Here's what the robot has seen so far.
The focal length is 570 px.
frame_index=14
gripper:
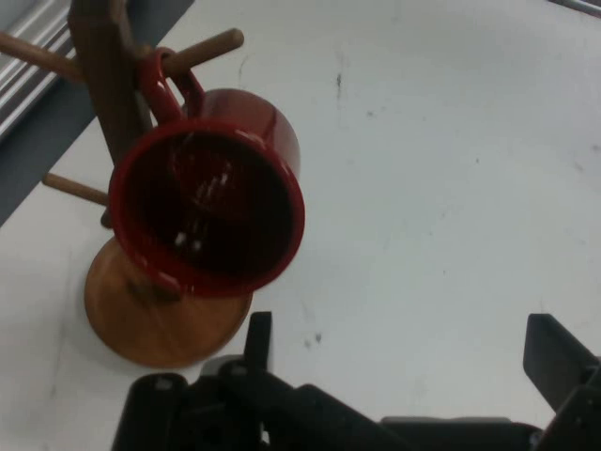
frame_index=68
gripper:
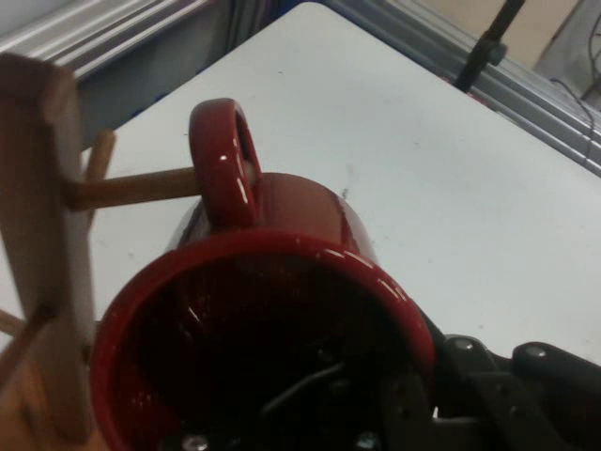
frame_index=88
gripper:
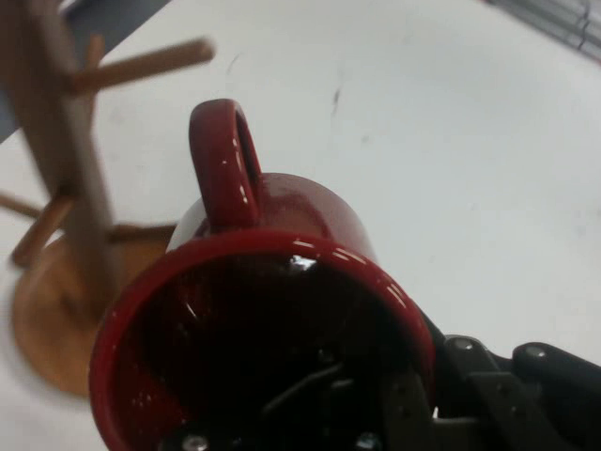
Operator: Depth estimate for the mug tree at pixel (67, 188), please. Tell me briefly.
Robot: Looks like 10.4 inches.
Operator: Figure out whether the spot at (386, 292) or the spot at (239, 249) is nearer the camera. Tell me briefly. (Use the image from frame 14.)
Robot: The nearer one is the spot at (239, 249).
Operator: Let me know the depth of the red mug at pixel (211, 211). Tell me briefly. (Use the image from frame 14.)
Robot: Somewhere near 14.3 inches.
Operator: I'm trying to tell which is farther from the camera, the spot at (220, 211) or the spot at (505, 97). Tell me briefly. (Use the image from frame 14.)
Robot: That would be the spot at (505, 97).
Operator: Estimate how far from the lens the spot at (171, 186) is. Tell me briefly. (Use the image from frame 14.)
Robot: That's 13.7 inches.
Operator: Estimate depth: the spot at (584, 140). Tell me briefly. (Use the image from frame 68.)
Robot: I'd estimate 34.8 inches.
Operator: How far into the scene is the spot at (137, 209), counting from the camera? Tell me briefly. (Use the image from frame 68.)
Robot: Estimated at 20.6 inches.
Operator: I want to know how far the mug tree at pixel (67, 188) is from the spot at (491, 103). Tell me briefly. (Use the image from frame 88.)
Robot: It comes to 21.2 inches.
